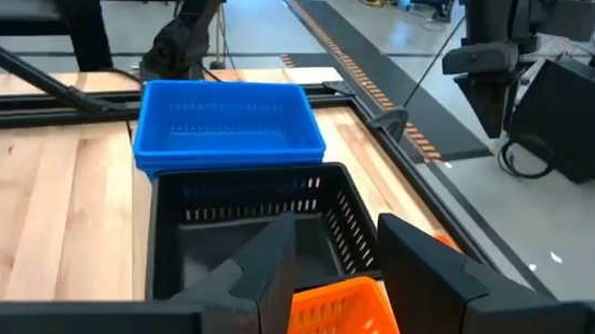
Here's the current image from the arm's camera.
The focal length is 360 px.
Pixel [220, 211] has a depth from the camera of 31.3 cm.
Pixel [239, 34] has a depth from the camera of 321.8 cm.
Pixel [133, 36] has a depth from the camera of 285.2 cm.
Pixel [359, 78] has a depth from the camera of 290.3 cm.
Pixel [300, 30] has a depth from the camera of 352.9 cm.
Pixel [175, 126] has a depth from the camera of 37.9 cm.
